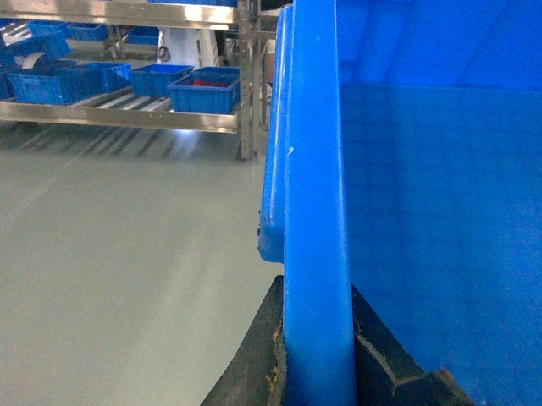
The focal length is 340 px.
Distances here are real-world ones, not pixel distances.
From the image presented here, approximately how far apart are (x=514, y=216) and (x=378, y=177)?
0.351ft

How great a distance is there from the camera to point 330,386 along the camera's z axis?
6.7 centimetres

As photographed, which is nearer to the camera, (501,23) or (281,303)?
(281,303)

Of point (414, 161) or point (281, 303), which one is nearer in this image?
point (281, 303)

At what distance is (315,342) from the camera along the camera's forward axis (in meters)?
0.069

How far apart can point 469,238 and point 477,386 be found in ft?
0.330

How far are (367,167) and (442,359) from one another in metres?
0.147

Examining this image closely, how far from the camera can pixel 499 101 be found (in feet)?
0.973

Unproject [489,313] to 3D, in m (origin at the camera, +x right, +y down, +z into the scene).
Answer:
(0.143, 0.071, 0.232)

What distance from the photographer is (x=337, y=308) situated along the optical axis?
0.240 feet

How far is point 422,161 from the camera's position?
0.278m

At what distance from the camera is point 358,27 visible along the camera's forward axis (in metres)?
0.244

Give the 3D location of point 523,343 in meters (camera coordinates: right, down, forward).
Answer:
(0.162, 0.089, 0.225)

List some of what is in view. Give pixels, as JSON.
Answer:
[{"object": "blue box", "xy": [204, 90]}]

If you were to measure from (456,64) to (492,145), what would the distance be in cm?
7.3

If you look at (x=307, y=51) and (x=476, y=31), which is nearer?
(x=307, y=51)

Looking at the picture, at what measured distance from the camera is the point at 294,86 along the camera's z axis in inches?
3.99

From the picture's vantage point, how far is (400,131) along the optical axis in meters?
0.286
